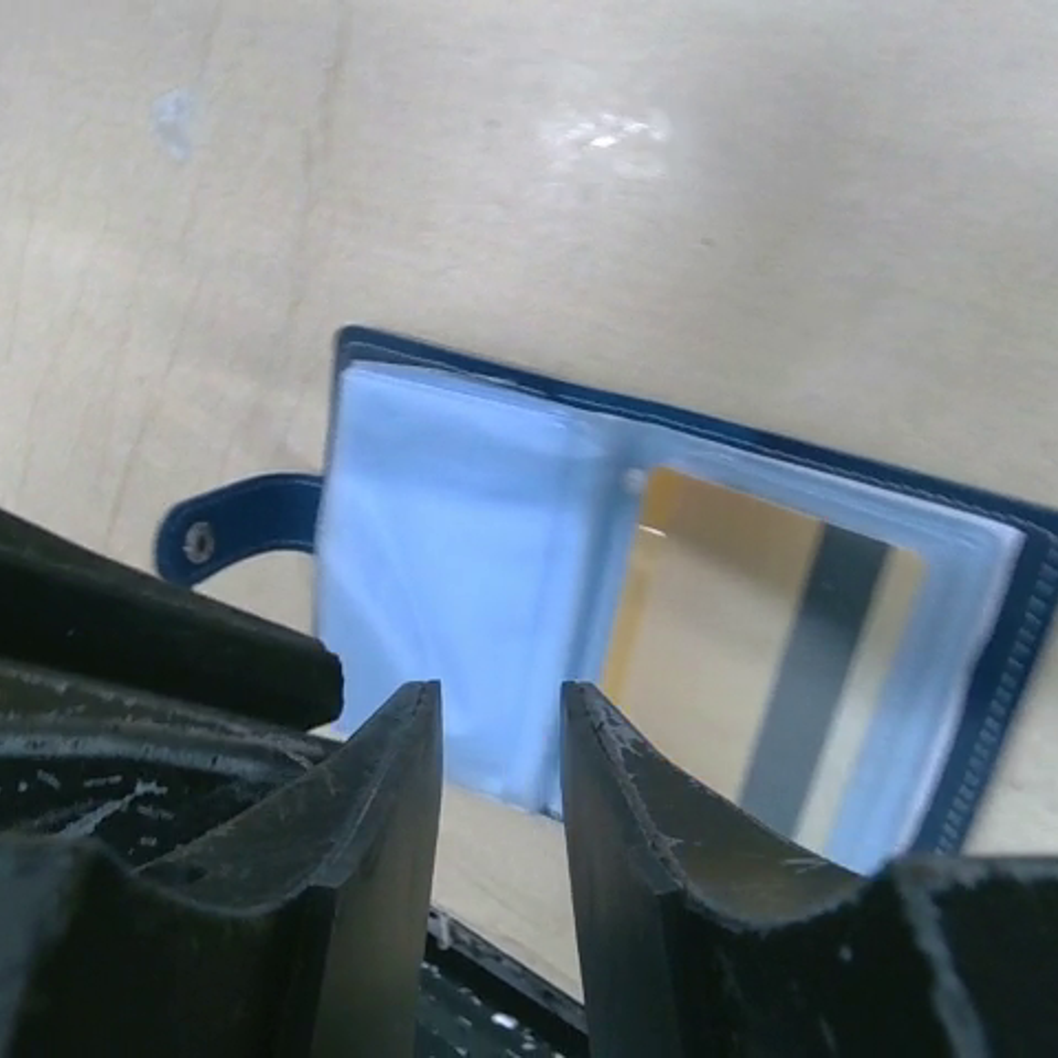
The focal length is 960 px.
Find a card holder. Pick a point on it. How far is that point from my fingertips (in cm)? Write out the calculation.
Where the fingertips would meet: pixel (494, 712), depth ≈ 14.8 cm
Card holder: pixel (796, 594), depth ≈ 18.2 cm
Ahead = object depth − fingertip depth = 18.2 − 14.8 = 3.4 cm
Right of the fingertips ≈ 5.7 cm
Down from the fingertips ≈ -1.6 cm
Total distance = √(ahead² + right² + down²) = √(3.4² + 5.7² + (-1.6)²) = 6.8 cm
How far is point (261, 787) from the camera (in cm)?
12.2
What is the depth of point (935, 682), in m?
0.174
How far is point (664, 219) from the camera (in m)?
0.186
